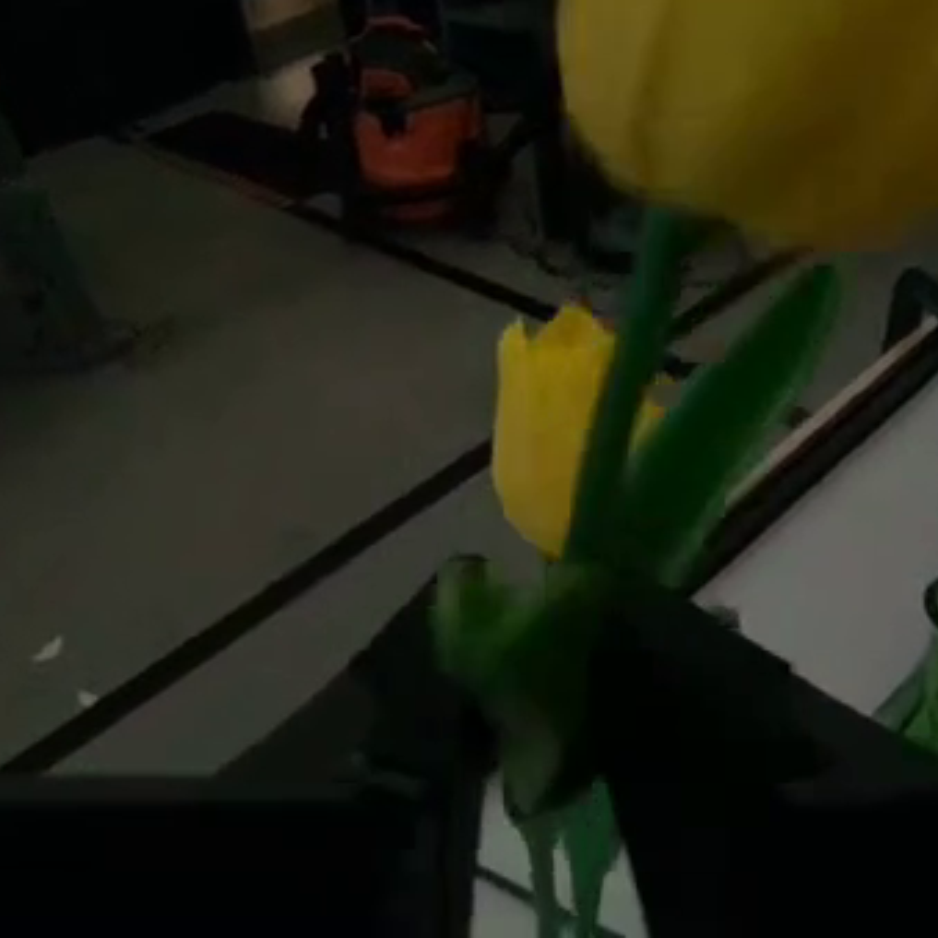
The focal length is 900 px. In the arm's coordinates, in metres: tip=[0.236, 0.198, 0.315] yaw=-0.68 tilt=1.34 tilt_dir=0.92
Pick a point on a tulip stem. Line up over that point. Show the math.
Tulip stem: at (615, 485)
Going straight down, the gripper lands at: (548, 604)
Offset right in the picture ≈ 0.009 m
Offset up in the picture ≈ 0.001 m
Picture right, in the arm's axes = (cos(yaw), sin(yaw)) = (cos(-0.68), sin(-0.68)) = (0.778, -0.629)
Picture up, in the arm's axes = (-sin(yaw), cos(yaw)) = (0.629, 0.778)
Move = offset right × picture right + offset up × picture up = 0.009 × (0.778, -0.629) + 0.001 × (0.629, 0.778) = (0.008, -0.005) m
Target = tip + move = (0.236, 0.198) + (0.008, -0.005) = (0.244, 0.193) m
Length of the move = √(0.008² + (-0.005)²) = 0.009 m
Lined up to begin with (within 0.02 m)? 0.009 < 0.02, so yes
